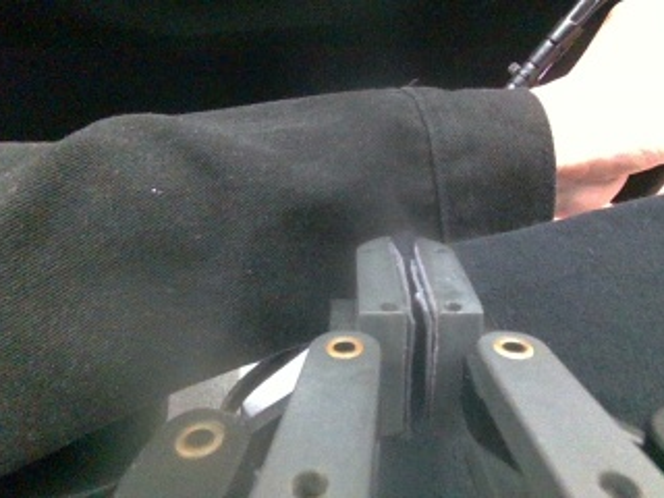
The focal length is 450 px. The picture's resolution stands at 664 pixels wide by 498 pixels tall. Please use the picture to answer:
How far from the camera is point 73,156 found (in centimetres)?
12.5

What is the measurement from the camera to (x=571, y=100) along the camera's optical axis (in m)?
0.154

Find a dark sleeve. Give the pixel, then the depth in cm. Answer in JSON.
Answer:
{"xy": [179, 208], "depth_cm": 12.9}

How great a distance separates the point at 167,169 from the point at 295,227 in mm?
40

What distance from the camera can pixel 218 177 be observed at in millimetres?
133

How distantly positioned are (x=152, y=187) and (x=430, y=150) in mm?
84

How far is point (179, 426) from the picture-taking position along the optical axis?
0.059 metres

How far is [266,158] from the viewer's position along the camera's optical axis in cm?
13.6

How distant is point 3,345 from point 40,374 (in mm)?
12

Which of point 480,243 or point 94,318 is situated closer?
point 94,318

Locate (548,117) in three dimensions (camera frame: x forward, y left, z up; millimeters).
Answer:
(150, -75, 45)

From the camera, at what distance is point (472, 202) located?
0.149 m

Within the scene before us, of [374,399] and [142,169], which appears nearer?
[374,399]

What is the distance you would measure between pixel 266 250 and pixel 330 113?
0.165ft

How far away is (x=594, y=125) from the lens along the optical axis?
0.492 feet

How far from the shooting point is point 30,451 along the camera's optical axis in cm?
13.1

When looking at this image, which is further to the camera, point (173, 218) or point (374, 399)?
point (173, 218)

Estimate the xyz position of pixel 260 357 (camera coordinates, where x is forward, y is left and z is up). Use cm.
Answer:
(14.9, 2.3, -3.6)

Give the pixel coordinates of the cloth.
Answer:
(648, 301)
